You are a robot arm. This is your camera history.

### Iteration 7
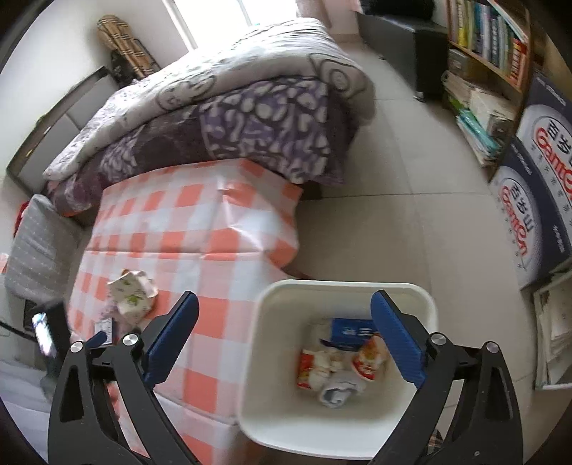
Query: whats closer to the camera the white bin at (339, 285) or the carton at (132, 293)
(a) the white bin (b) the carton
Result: a

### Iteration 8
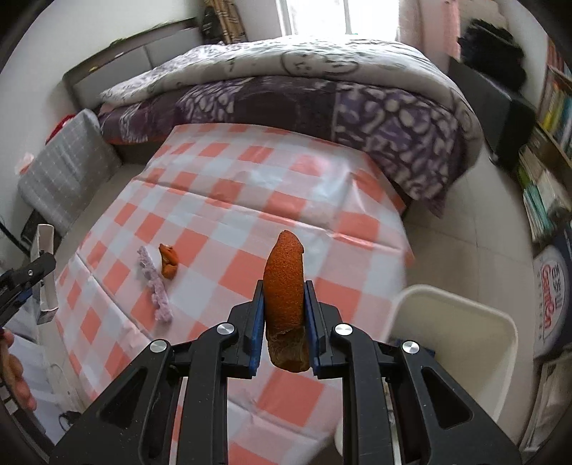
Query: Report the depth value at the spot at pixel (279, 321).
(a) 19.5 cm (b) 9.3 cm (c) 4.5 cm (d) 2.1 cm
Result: b
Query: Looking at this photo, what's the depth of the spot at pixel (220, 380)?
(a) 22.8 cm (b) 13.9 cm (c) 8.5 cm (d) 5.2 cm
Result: d
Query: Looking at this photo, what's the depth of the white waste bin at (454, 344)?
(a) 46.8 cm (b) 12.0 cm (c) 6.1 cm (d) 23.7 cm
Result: d

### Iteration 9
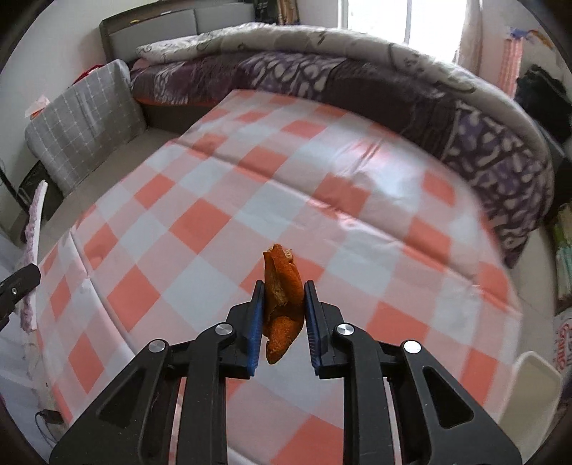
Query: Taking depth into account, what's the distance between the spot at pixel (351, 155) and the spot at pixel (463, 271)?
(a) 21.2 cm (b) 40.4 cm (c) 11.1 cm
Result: a
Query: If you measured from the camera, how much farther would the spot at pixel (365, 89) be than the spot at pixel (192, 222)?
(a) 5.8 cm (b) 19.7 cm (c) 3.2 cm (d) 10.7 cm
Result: d
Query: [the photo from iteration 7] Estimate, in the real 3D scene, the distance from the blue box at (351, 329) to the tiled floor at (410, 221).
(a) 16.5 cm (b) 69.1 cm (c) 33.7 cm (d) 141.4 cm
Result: c
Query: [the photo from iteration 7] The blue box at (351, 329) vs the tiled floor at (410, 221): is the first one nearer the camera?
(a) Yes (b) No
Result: a
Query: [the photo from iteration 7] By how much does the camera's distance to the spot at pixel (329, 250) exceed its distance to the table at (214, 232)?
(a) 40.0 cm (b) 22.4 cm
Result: b
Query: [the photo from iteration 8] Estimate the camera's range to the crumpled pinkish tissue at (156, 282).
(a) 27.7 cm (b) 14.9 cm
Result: a
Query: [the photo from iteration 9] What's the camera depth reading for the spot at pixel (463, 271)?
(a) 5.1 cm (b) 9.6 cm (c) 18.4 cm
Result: c
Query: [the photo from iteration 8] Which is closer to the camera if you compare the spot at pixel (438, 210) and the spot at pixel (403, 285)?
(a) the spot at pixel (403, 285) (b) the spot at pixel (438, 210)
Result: a
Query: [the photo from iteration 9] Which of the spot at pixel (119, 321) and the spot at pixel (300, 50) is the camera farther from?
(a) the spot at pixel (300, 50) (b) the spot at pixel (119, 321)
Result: a
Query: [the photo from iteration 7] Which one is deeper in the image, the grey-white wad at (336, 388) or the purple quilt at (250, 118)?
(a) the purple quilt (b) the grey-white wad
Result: a
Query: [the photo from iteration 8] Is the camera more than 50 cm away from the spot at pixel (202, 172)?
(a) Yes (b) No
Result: b
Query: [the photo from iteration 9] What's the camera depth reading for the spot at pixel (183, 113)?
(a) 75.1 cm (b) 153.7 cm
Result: a
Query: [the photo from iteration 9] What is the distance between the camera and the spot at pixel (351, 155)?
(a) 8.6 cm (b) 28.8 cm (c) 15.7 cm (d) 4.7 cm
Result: b
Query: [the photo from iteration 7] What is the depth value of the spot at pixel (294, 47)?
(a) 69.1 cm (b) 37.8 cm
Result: b
